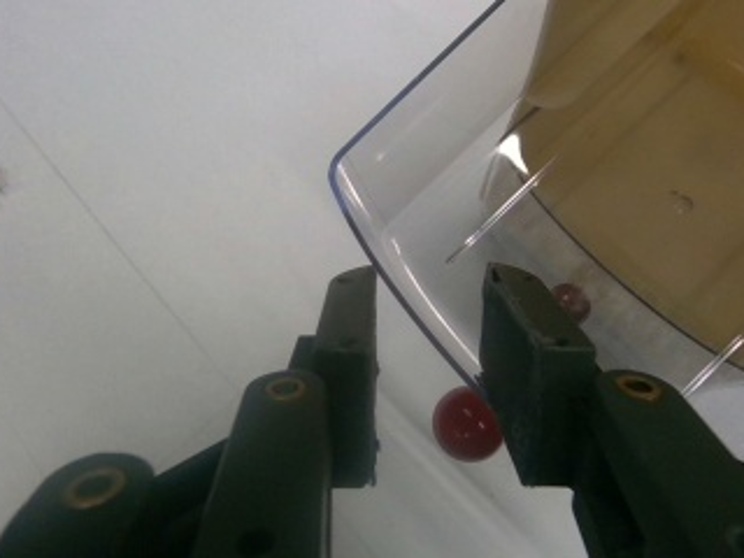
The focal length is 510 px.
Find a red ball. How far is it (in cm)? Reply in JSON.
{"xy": [466, 424], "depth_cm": 9.4}
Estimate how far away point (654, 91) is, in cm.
26.1
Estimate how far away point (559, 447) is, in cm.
7.8
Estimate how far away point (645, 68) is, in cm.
26.5
